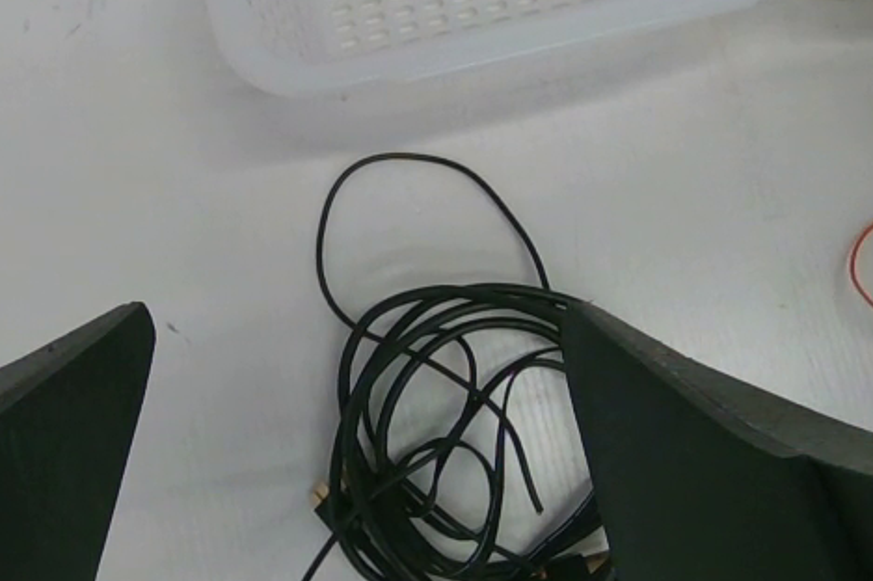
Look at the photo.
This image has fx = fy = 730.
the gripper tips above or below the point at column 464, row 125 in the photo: Below.
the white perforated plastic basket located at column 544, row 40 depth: 273 mm.
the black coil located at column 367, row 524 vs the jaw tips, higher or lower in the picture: Lower.
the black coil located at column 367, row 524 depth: 309 mm.
